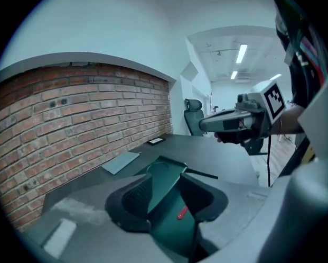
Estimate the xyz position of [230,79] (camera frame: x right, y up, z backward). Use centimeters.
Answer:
(381.2, 302.3, -330.8)

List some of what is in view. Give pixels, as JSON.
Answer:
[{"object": "brick wall", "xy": [79, 122]}]

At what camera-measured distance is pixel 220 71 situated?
298.3 centimetres

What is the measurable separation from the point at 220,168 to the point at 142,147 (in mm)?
566

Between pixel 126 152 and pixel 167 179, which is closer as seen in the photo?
pixel 167 179

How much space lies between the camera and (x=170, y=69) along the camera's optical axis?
0.789 metres

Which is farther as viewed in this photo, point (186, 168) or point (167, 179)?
point (186, 168)

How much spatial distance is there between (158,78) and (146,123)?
57.2cm

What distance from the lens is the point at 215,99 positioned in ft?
13.439

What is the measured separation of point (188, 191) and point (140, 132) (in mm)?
670

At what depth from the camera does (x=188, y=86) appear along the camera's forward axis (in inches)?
42.71

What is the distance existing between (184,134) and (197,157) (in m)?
0.662

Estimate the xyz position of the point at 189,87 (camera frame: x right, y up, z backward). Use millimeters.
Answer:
(382, 670, -1096)

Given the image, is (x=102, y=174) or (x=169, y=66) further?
(x=169, y=66)

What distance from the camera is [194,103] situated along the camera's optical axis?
95.1 centimetres

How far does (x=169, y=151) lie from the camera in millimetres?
543

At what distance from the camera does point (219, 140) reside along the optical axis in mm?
187

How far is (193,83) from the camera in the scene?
138.5cm
